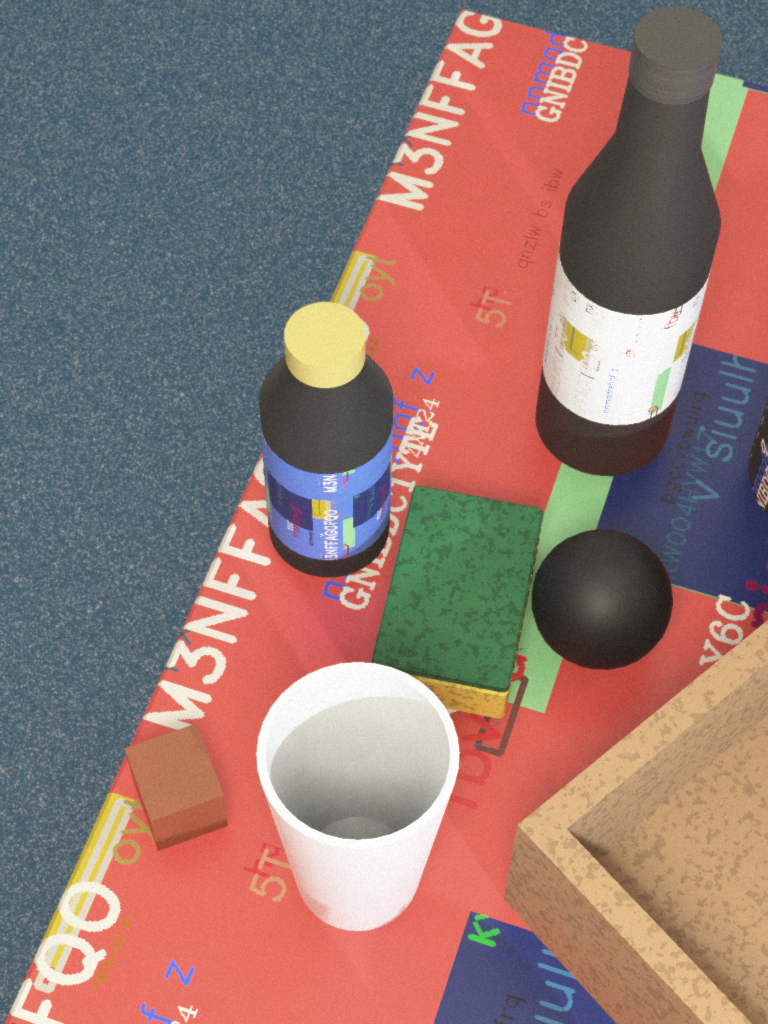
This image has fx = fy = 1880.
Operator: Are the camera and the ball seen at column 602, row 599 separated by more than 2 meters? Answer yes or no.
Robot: no
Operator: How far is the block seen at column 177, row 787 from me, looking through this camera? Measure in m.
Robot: 0.712 meters
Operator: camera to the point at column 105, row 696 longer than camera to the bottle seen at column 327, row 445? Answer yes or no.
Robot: yes
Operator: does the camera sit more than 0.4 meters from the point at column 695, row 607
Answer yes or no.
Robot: yes
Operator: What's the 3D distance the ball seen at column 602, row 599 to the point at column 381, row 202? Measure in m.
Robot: 0.266 meters
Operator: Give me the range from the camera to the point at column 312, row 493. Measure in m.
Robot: 0.739 meters
